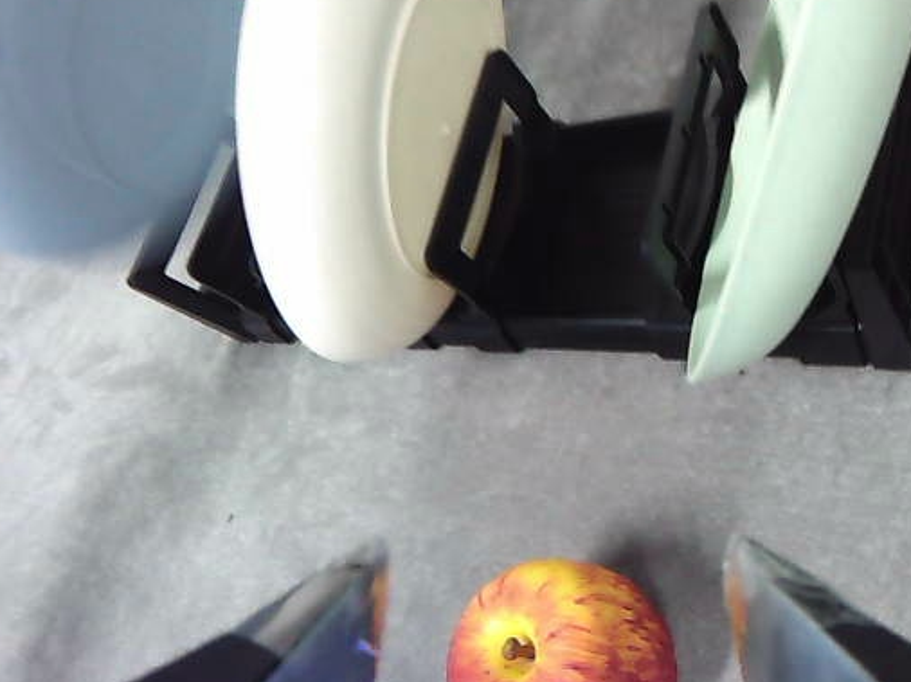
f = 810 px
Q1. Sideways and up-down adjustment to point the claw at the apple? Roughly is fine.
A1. 0cm to the left and 9cm down.

